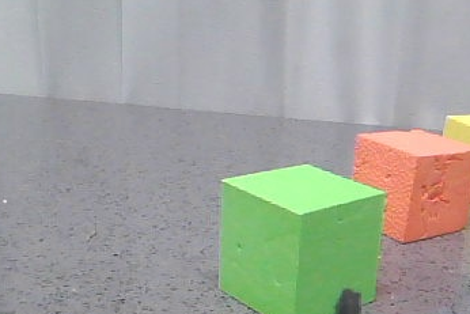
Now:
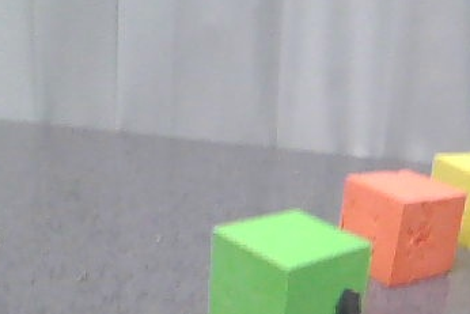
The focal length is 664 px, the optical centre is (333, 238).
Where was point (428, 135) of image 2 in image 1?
[438, 102]
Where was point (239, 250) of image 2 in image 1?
[251, 195]
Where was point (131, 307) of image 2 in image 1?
[141, 262]
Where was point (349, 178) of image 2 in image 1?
[360, 136]
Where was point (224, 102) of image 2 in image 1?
[231, 73]
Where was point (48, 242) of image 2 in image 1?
[56, 204]
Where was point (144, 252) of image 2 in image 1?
[153, 212]
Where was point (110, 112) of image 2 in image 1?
[116, 85]
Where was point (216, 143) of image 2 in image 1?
[223, 114]
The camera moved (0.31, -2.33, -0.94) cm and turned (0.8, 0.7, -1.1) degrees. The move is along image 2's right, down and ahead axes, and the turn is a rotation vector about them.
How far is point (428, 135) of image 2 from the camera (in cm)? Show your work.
In image 1: (438, 102)
Lens distortion: small
Corrected for the turn = (438, 102) rotated by (-0.8, -0.7, 1.1) degrees = (432, 114)
Parallax in y = 114 - 135 = -21 px
Pixels from centre = 114 - 238 = -124 px
Depth = (focal length * move down - pixels from centre * move ahead) / parallax = (664 * (-2.33) - (-124) * (-0.94)) / (-21) = (-1547.12 - 116.56) / (-21) = -1663.68 / (-21) = 79.2 cm
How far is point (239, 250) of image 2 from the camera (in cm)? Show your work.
In image 1: (251, 195)
Lens distortion: small
Corrected for the turn = (251, 195) rotated by (-0.8, -0.7, 1.1) degrees = (244, 203)
Parallax in y = 203 - 250 = -47 px
Pixels from centre = 203 - 238 = -35 px
Depth = (focal length * move down - pixels from centre * move ahead) / parallax = (664 * (-2.33) - (-35) * (-0.94)) / (-47) = (-1547.12 - 32.9) / (-47) = -1580.02 / (-47) = 33.6 cm
